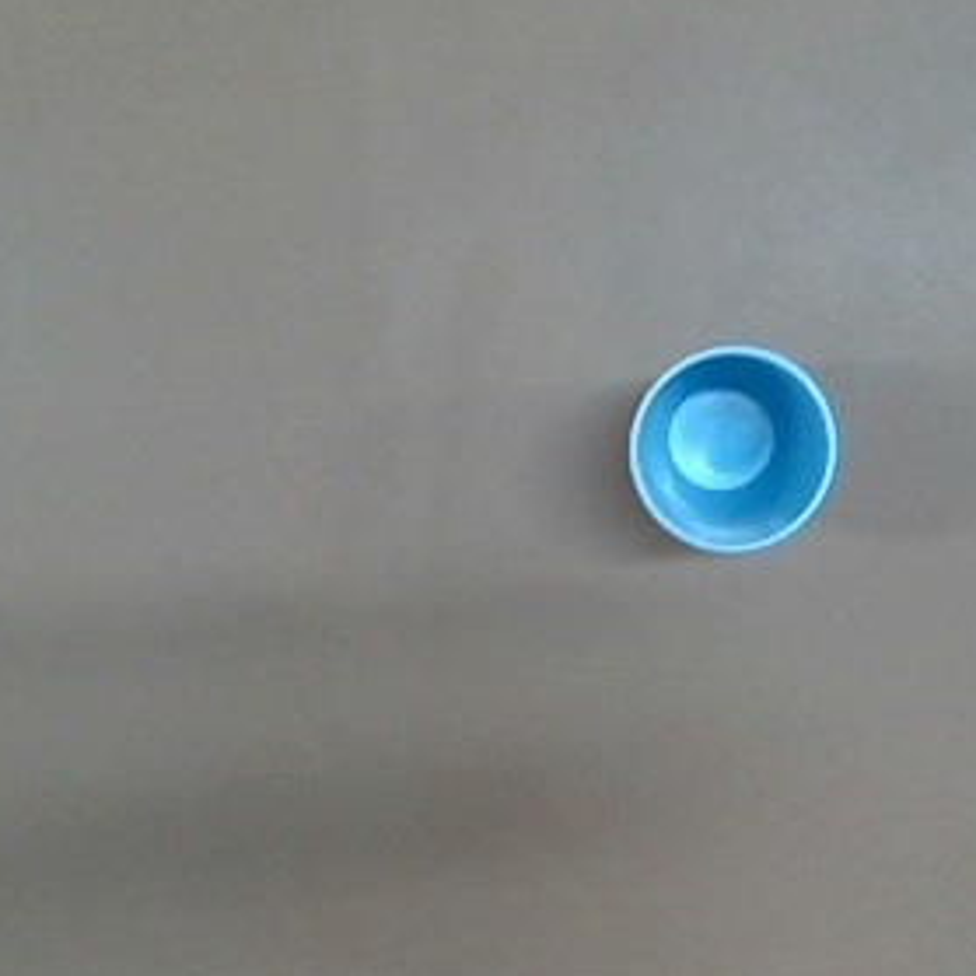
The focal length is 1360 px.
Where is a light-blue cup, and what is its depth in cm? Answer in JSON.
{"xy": [732, 446], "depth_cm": 57.5}
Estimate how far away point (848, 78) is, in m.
0.598
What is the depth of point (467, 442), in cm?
62.5
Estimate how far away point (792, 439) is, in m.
0.558
